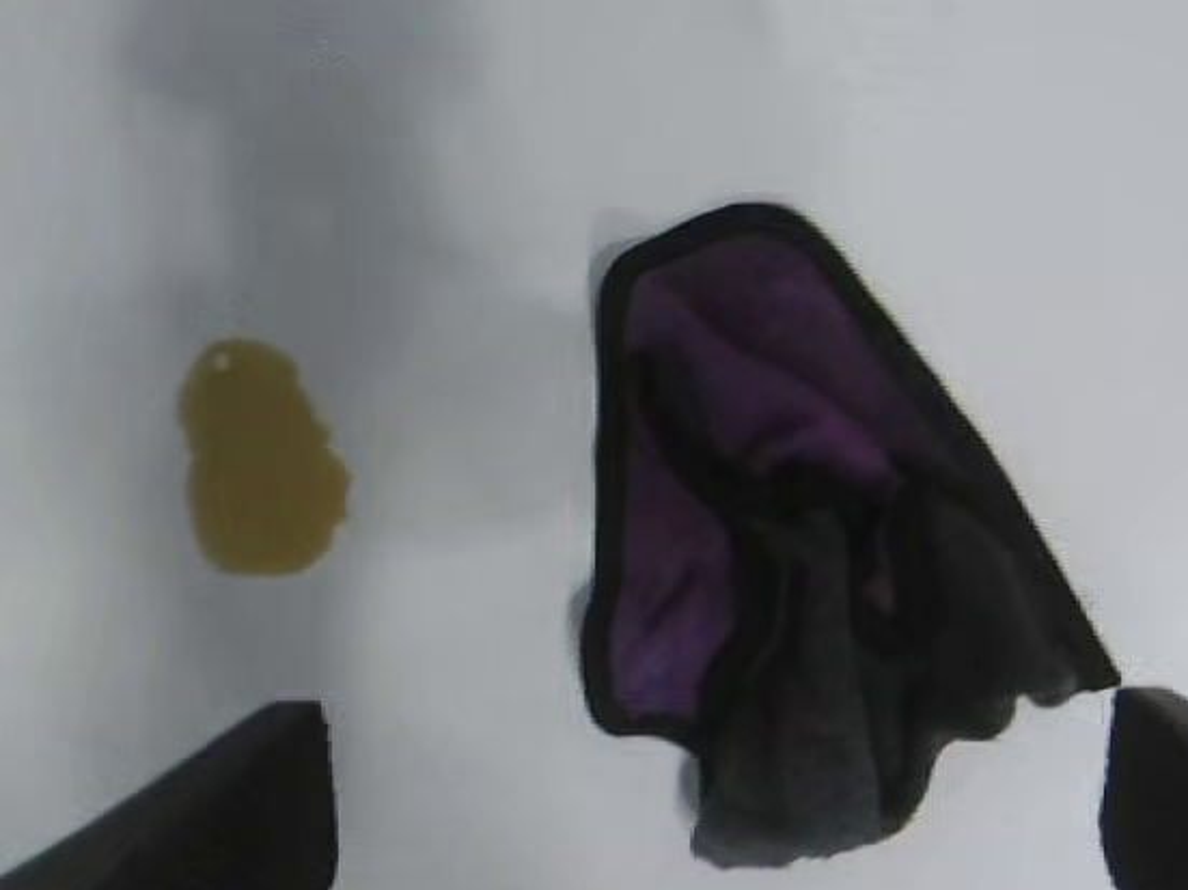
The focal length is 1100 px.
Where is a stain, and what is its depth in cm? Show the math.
Pixel: (266, 483)
Edges: (257, 340), (276, 574)
Size in pixels = √((276 − 257)² + (574 − 340)²) = 235 px
Physical size ≈ 6.0 cm
Depth = focal length × physical size / size in pixels = 1100 × 6.0 / 235 = 28.1 cm
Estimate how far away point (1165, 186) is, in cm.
26.6
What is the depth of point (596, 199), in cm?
27.6
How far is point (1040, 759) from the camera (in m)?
0.276
